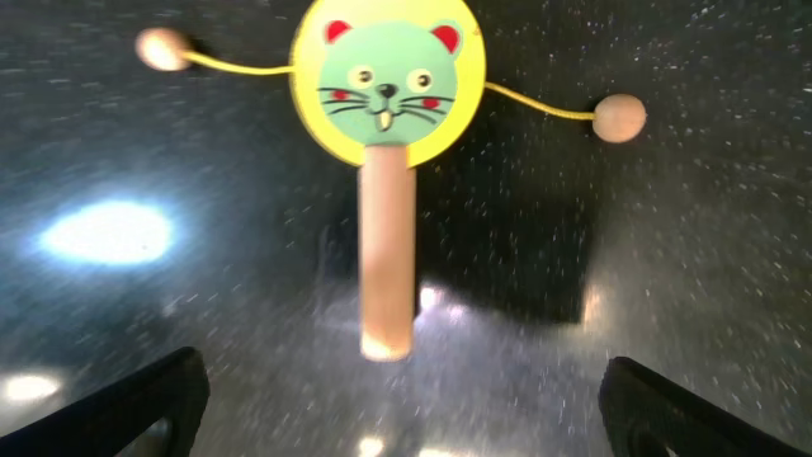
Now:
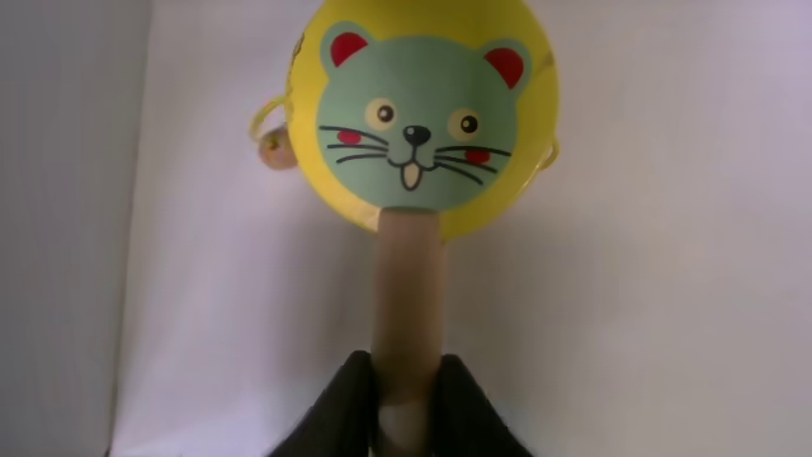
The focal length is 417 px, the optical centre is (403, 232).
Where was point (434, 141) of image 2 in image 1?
moved
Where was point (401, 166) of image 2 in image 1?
moved
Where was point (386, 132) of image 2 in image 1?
moved
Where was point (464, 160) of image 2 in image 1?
moved
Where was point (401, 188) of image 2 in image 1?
moved
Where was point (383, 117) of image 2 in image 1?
moved
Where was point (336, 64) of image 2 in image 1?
moved
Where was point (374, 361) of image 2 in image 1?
on the gripper
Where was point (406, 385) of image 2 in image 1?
moved
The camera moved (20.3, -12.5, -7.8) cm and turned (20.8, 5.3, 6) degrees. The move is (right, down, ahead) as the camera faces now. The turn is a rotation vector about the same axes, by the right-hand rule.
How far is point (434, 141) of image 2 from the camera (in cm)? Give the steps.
Same point in image 1: it moved, so can't triangulate
Depth ≈ 8.0 cm
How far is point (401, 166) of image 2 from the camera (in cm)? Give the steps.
Same point in image 1: it moved, so can't triangulate
Depth ≈ 8.1 cm
